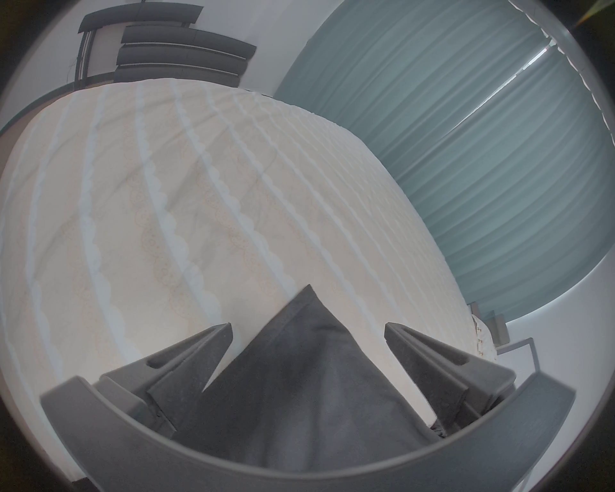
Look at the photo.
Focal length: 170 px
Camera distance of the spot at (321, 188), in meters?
0.316 m.

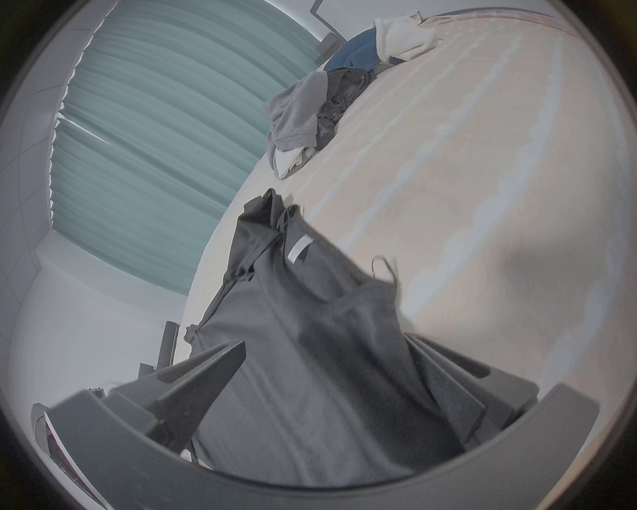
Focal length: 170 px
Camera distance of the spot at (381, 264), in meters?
0.116 m.

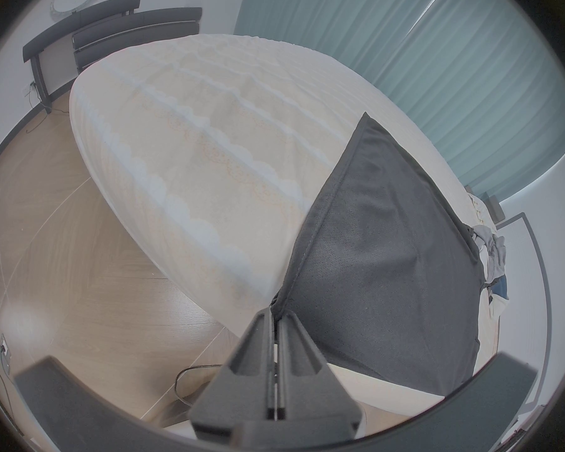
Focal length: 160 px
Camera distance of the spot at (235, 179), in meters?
0.130 m.

